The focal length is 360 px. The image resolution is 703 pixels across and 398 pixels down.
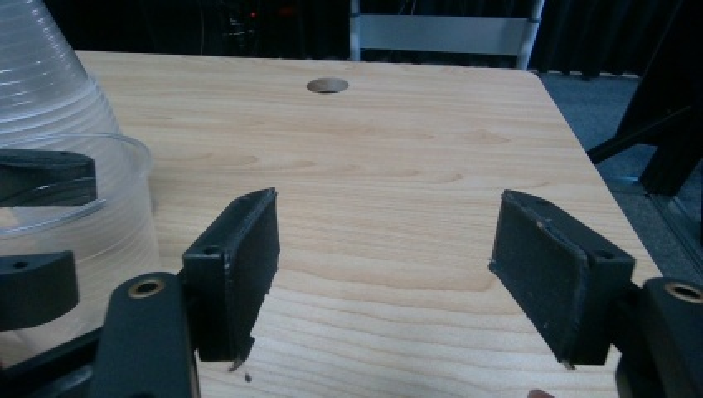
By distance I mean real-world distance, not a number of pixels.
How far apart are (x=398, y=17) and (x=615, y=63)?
124.1 centimetres

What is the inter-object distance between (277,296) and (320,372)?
4.9 cm

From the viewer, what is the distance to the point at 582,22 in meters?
1.795

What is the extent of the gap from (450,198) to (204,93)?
0.310 metres

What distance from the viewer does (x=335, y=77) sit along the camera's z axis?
17.62 inches

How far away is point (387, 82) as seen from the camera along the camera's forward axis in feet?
1.416

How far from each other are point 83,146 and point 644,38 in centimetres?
239.8

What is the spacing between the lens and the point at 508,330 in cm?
17.8

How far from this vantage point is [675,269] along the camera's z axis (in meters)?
0.932

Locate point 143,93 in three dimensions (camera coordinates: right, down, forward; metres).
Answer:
(-0.242, -0.122, 0.417)

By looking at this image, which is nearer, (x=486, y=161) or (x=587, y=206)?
(x=587, y=206)

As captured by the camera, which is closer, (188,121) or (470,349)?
(470,349)

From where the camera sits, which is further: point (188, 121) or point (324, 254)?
point (188, 121)

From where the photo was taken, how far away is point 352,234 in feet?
0.763

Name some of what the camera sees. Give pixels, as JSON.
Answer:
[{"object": "cup", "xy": [78, 224]}]

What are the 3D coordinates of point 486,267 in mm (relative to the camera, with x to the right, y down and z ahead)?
(79, 40, 209)

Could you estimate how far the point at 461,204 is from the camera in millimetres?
253

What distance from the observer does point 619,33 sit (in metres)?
1.802
